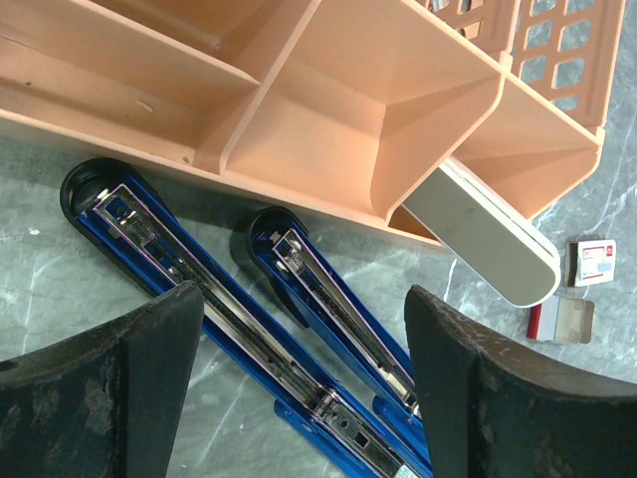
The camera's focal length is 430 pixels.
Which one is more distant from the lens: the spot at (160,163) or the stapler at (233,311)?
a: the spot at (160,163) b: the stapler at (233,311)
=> b
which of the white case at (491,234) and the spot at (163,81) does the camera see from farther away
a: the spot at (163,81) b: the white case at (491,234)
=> b
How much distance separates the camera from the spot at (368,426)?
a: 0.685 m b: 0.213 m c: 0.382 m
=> b
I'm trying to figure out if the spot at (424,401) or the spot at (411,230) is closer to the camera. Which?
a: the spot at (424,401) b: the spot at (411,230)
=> a
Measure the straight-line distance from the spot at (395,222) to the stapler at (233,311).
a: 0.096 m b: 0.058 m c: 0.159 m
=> a
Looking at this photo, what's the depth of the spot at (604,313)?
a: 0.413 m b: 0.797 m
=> a
